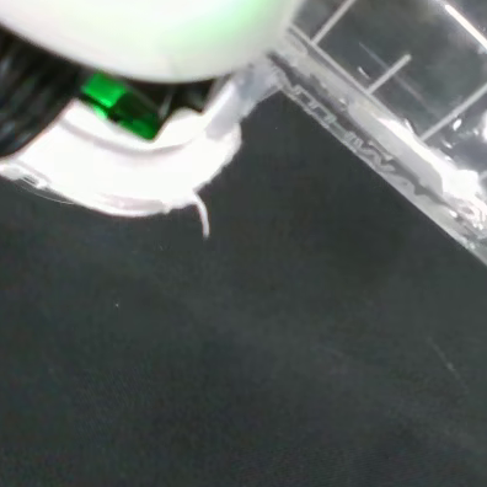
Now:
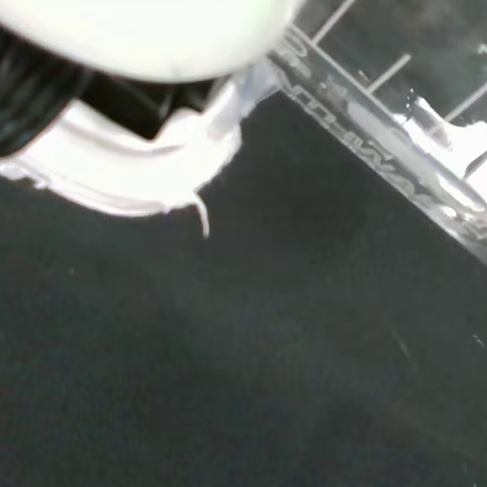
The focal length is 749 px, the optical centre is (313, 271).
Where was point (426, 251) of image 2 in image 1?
[469, 270]
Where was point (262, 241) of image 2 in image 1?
[301, 268]
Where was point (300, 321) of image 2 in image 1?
[343, 345]
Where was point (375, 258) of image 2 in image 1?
[417, 279]
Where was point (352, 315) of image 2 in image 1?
[396, 337]
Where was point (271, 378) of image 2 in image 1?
[316, 403]
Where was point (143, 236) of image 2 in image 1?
[184, 269]
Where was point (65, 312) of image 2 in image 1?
[112, 346]
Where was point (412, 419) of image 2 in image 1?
[464, 441]
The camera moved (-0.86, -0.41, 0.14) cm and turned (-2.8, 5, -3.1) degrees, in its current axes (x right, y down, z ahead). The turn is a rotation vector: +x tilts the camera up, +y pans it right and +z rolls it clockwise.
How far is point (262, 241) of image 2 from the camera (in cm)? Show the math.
Match in image 1: (301, 268)
Lens distortion: small
Without the rotation = (301, 268) rotated by (2.8, -5, 3.1) degrees = (236, 229)
Shift in x = 236 − 262 = -26 px
Pixels from centre = 236 − 313 = -77 px
Depth = (focal length × move right − pixels from centre × move ahead) / shift = (749 × (-0.86) − (-77) × 0.14) / (-26) = (-644.14 − (-10.78)) / (-26) = -633.36 / (-26) = 24.4 cm
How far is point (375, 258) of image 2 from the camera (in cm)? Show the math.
Match in image 1: (417, 279)
Lens distortion: small
Without the rotation = (417, 279) rotated by (2.8, -5, 3.1) degrees = (351, 246)
Shift in x = 351 − 375 = -24 px
Pixels from centre = 351 − 313 = 38 px
Depth = (focal length × move right − pixels from centre × move ahead) / shift = (749 × (-0.86) − 38 × 0.14) / (-24) = (-644.14 − 5.32) / (-24) = -649.46 / (-24) = 27.1 cm
